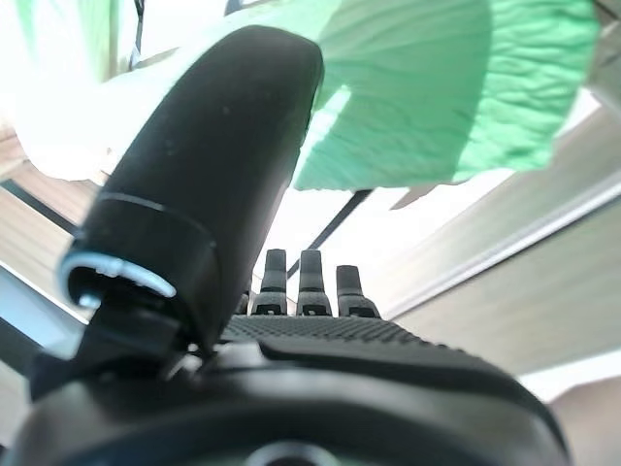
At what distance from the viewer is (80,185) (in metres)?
0.334

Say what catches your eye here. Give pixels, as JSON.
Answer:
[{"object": "green cabbage", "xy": [438, 87]}]

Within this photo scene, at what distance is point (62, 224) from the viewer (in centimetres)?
31.2

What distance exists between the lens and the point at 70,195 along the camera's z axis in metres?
0.327
